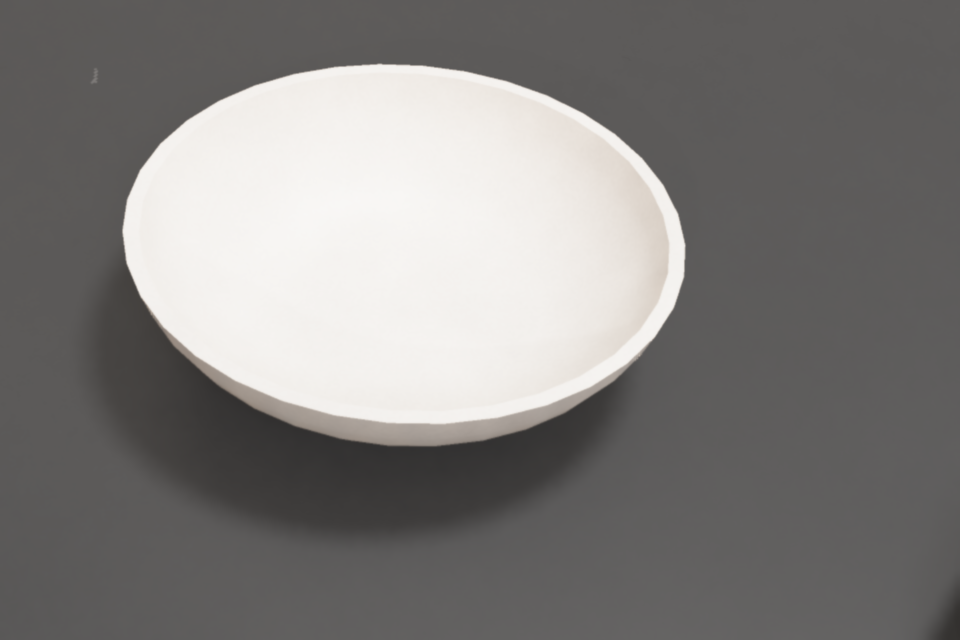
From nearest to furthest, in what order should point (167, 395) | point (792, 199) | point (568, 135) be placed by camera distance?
point (167, 395) < point (568, 135) < point (792, 199)

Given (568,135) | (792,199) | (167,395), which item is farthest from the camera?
(792,199)

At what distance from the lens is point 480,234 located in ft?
1.206

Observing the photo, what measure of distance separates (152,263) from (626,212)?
9.8 cm

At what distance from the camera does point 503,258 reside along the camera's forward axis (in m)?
0.363

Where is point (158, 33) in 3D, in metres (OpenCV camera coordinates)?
(-0.080, -0.072, 0.423)

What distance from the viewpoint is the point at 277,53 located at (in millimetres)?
421

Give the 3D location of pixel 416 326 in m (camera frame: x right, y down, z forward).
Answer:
(-0.013, 0.001, 0.345)

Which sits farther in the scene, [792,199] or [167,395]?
[792,199]

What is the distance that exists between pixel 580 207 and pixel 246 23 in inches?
4.62

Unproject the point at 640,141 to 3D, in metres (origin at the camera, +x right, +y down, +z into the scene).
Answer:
(0.038, -0.043, 0.406)

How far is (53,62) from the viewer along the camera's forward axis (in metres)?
0.410

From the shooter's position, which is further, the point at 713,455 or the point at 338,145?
the point at 338,145

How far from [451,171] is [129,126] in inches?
3.10

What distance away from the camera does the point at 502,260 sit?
363 millimetres

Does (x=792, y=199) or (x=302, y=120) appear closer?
(x=302, y=120)

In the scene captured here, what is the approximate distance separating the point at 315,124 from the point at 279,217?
0.075 ft

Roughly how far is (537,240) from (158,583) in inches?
4.54

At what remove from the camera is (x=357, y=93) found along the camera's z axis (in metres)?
0.370

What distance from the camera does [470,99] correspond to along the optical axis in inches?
14.63

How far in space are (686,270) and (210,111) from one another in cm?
10.8

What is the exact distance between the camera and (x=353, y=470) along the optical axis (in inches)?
12.59

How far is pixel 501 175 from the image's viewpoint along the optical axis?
1.218 feet
